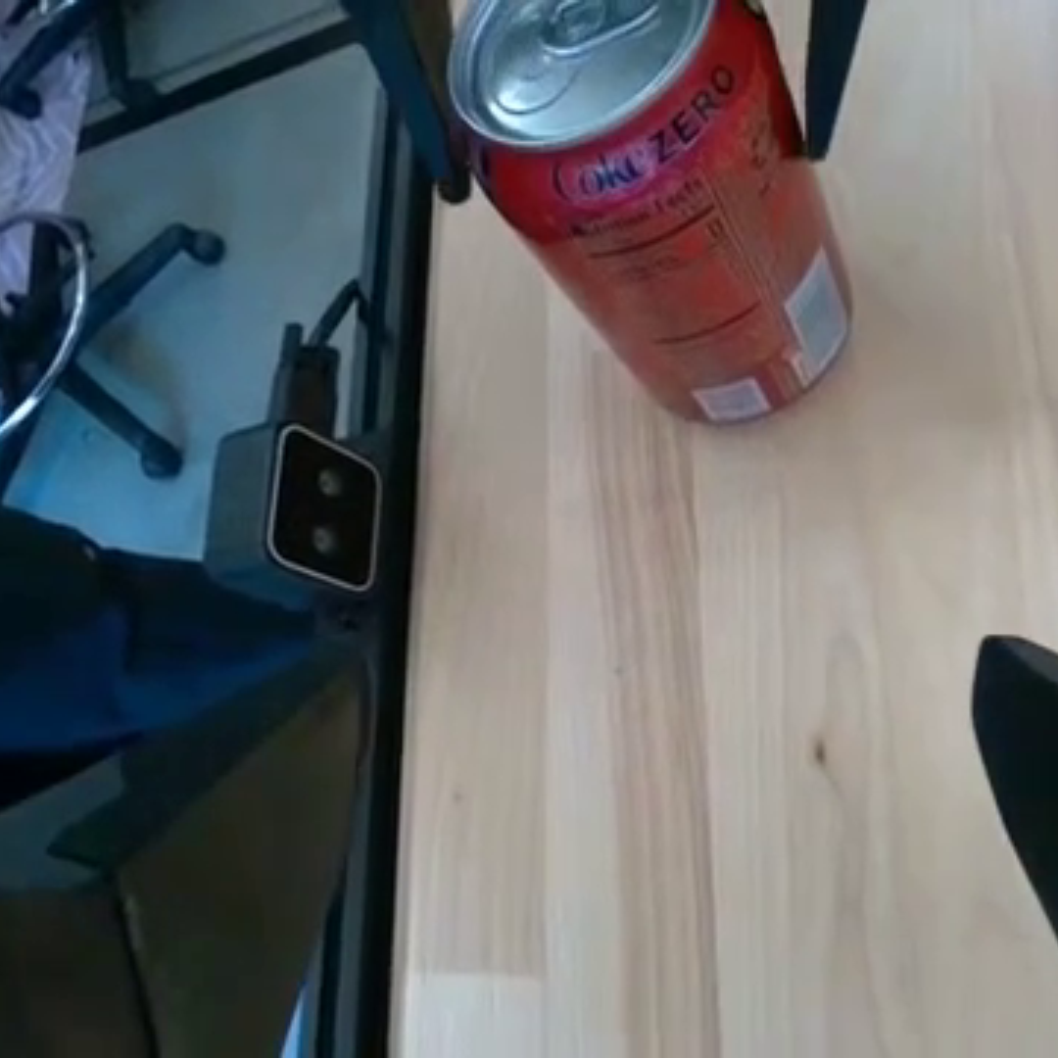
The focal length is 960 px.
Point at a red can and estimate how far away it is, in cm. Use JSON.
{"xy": [621, 92], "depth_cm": 16.7}
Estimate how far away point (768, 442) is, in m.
0.268
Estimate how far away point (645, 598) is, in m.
0.269
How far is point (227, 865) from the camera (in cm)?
6.9
